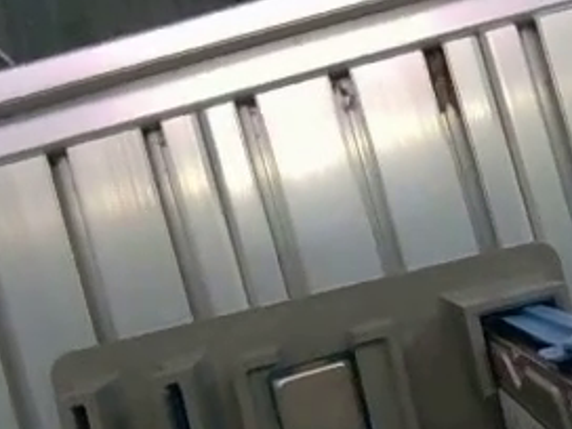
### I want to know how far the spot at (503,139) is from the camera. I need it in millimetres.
338 mm.

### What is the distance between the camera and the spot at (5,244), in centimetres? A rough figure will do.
35 cm.

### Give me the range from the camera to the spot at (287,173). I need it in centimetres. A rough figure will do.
34 cm.

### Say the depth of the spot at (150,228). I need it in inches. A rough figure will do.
14 in.

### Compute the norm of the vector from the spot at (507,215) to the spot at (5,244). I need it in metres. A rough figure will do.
0.21 m.

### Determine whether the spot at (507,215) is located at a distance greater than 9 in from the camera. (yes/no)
Yes.

